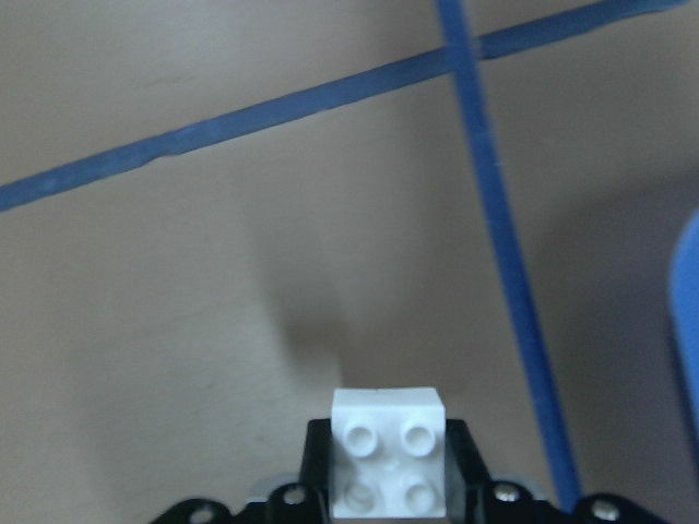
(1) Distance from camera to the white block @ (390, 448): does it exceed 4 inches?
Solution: Yes.
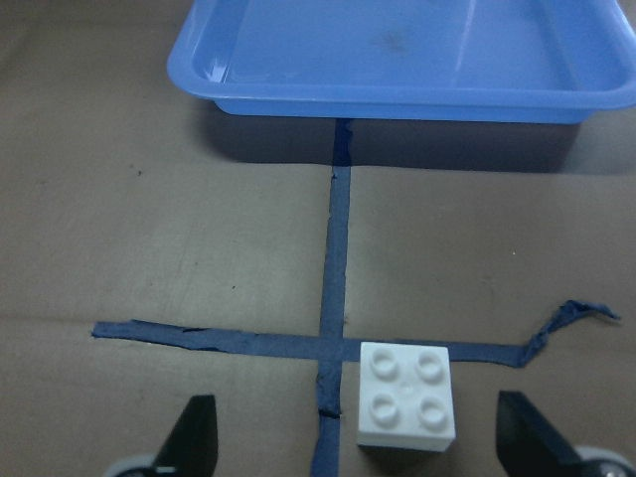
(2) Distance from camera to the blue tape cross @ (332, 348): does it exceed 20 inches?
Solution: No.
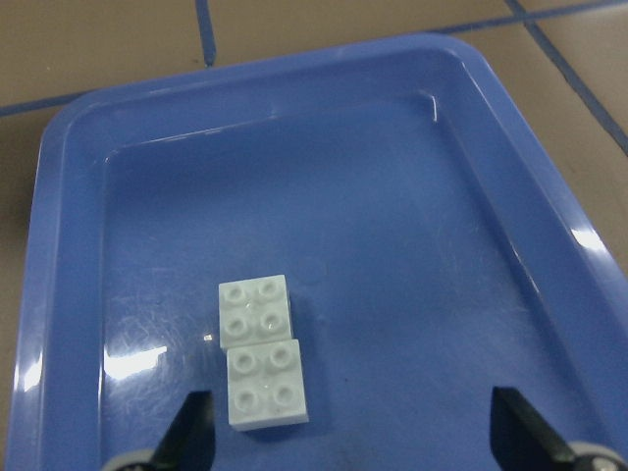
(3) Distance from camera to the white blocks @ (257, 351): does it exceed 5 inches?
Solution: Yes.
